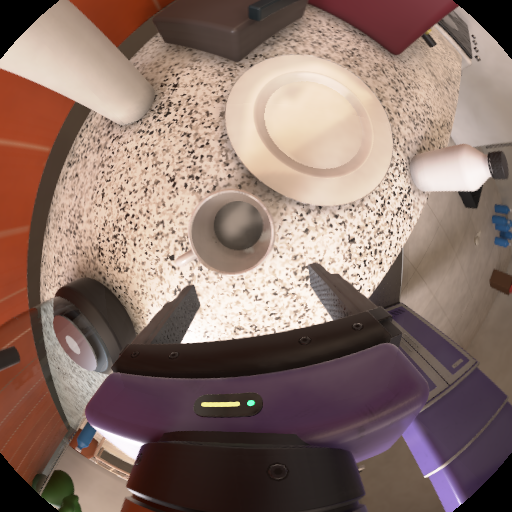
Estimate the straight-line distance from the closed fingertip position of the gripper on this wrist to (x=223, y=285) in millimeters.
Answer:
111

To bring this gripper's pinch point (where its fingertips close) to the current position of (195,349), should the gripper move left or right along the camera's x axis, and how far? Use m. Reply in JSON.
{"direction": "left", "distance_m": 0.020}

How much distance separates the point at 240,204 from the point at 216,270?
111 mm

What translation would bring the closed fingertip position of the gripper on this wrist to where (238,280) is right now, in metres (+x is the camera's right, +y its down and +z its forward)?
(-0.022, 0.007, 0.099)

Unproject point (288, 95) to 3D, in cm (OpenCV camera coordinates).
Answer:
(4.8, -23.6, 21.5)

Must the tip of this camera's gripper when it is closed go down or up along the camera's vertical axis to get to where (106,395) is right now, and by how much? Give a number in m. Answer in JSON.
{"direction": "down", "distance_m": 0.019}

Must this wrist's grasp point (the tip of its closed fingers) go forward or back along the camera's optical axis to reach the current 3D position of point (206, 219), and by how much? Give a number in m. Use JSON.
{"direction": "forward", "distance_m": 0.030}

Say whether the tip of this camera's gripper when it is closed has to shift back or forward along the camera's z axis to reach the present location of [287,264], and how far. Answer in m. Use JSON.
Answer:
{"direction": "forward", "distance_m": 0.094}

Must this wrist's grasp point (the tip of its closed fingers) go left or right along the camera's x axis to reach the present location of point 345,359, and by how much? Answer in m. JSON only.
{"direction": "right", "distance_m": 0.031}

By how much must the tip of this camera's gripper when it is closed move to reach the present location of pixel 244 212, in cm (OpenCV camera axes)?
(-1.2, -8.7, 7.1)

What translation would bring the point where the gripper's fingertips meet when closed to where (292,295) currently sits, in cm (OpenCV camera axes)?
(5.9, 3.1, 10.6)

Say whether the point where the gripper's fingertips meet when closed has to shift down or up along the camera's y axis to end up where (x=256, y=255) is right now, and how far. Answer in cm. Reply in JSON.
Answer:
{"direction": "up", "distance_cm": 2.9}

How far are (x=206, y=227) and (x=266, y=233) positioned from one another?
0.232 ft

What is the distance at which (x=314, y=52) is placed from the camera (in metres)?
0.193

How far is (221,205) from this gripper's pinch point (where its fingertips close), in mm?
115

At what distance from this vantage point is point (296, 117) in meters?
0.224

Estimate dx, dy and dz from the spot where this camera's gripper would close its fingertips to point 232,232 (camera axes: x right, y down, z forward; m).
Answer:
(-0.028, -0.061, 0.077)

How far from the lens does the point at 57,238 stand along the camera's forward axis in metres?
0.259

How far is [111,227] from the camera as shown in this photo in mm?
259

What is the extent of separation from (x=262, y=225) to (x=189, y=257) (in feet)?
0.368
